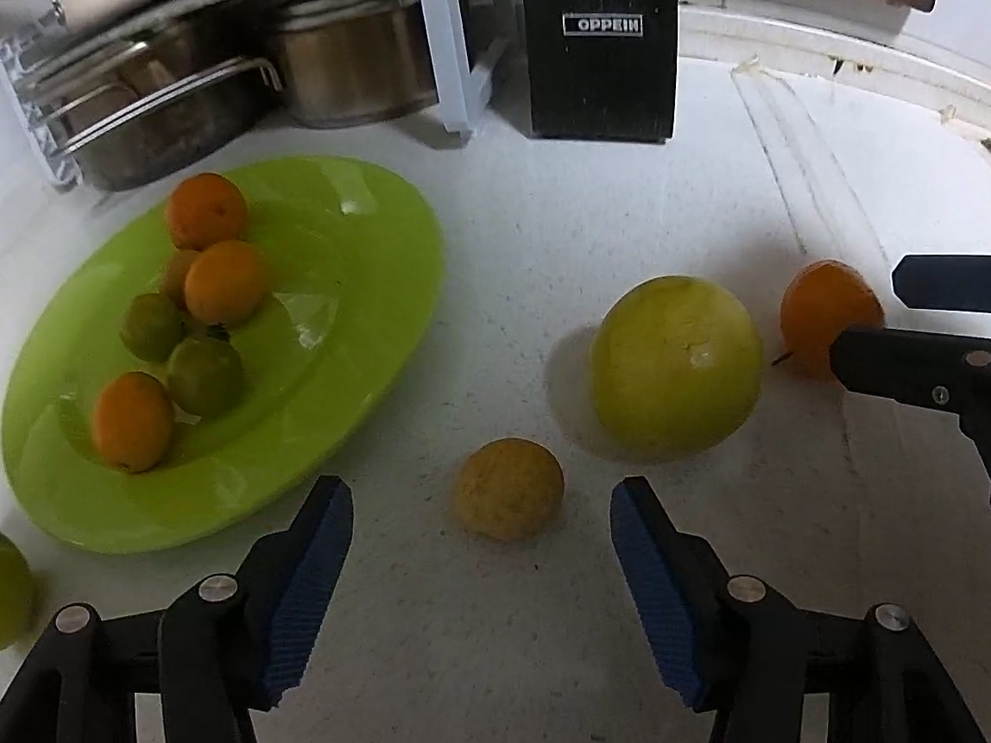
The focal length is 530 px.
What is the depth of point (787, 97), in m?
0.315
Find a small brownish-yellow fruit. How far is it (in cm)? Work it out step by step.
Location: (508, 494)
Edges: (457, 478), (562, 500)
Span in the image = √((562 − 457)² + (500 − 478)²) = 107 px
Actual span ≈ 2.8 cm
Depth = focal length × actual span / span in the image = 530 × 2.8 / 107 = 13.9 cm
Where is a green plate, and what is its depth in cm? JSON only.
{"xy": [345, 233], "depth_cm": 22.7}
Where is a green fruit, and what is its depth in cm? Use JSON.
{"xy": [676, 350], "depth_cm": 12.3}
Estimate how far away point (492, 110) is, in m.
0.320
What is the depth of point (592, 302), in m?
0.196
